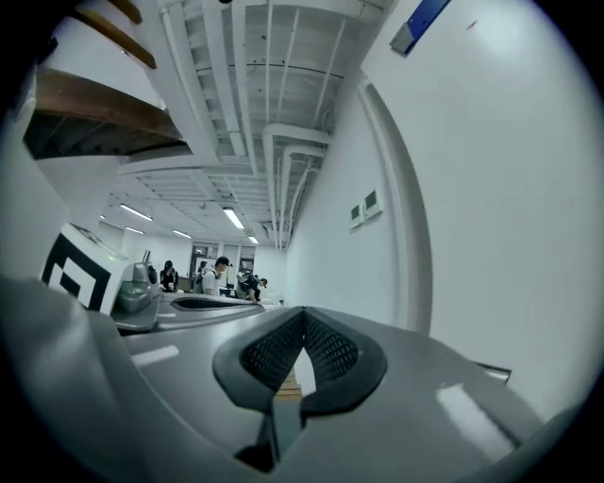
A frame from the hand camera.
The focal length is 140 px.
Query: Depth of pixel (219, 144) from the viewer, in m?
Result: That's 1.223 m.
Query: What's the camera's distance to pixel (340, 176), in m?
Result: It's 0.736 m away.
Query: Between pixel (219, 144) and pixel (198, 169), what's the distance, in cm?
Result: Close to 38.1 cm.
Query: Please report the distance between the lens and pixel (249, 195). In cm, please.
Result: It's about 235.9 cm away.
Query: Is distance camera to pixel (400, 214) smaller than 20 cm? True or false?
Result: False
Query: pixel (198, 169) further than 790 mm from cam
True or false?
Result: True
